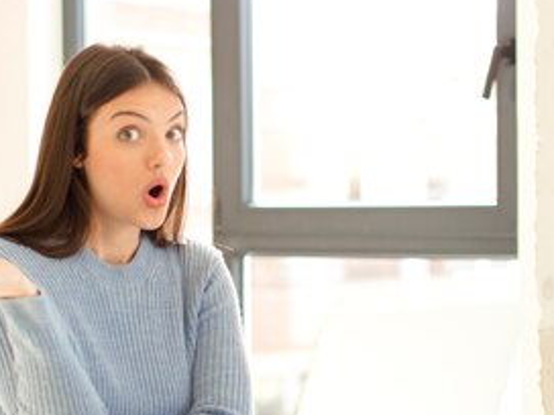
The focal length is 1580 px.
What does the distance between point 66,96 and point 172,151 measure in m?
0.20

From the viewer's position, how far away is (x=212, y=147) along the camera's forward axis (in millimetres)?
3689

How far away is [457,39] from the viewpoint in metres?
3.39

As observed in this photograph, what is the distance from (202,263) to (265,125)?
44.2 inches

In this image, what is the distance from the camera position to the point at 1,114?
3950 mm

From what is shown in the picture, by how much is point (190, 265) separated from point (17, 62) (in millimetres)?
1452

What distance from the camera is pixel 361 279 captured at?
12.4 ft

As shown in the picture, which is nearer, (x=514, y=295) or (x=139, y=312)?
(x=139, y=312)

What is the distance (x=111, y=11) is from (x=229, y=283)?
5.07 ft

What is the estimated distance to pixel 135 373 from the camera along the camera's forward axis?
2486 mm

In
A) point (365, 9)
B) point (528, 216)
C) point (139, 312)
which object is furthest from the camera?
point (365, 9)

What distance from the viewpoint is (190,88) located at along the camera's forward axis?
3.87 meters

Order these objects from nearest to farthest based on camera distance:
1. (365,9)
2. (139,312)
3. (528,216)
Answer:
(139,312) → (528,216) → (365,9)

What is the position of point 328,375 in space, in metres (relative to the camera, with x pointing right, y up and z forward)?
(0.05, -0.16, 1.51)

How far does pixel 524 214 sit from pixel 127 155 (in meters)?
0.89

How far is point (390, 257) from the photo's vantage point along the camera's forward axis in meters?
3.41

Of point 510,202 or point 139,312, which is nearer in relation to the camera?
point 139,312

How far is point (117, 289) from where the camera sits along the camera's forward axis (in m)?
2.53

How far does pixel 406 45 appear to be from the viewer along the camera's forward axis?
11.5 ft

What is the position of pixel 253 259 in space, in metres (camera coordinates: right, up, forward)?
(-0.06, -0.12, 3.71)

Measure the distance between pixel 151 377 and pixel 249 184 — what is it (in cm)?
120

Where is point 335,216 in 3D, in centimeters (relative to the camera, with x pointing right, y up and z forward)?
(13, -2, 348)
